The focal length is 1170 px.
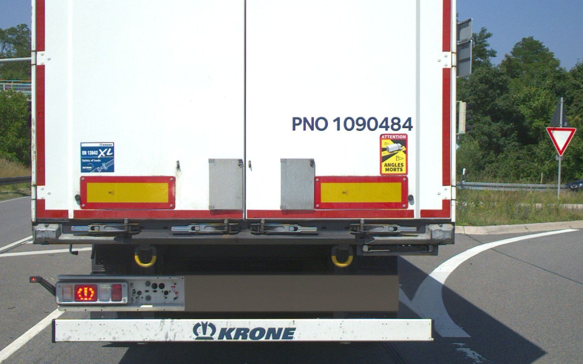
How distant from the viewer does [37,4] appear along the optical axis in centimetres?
669

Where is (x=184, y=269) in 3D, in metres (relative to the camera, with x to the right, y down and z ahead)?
(-0.88, 0.71, 9.55)

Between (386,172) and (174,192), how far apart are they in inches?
54.2

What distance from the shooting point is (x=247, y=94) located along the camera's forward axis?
737cm

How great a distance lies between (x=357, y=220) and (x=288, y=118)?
0.76 meters

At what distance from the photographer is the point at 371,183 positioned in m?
7.07

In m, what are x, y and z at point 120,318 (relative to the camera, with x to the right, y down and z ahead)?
(-1.39, 1.10, 9.46)

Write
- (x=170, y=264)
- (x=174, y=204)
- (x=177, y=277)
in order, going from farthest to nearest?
(x=177, y=277), (x=170, y=264), (x=174, y=204)

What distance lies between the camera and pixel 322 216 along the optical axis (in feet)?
22.9

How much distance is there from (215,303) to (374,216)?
44.7 inches

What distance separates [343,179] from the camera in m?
7.34

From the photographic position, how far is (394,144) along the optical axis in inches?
293

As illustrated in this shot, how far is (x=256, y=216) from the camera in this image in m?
6.96

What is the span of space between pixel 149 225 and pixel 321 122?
1.24 meters

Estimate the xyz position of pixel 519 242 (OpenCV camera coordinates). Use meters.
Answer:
(4.29, 1.13, 22.05)

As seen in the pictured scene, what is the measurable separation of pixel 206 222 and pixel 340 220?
80 cm

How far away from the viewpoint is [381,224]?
23.0 ft

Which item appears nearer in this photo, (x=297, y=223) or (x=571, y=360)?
(x=297, y=223)

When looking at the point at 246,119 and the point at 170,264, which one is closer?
the point at 246,119

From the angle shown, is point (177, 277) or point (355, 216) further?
point (177, 277)

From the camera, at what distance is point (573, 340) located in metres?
10.3

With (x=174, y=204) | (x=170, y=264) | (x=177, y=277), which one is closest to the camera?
(x=174, y=204)

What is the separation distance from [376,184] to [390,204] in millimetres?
325
